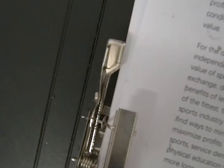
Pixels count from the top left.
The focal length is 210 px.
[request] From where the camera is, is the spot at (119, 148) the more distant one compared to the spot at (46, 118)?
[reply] no
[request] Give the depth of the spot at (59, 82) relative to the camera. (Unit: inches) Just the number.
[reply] 5.0
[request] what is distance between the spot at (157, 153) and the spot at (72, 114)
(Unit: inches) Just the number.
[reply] 2.1
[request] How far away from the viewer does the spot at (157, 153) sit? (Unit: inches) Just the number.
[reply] 4.7
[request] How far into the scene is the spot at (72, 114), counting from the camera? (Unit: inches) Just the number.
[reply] 5.0
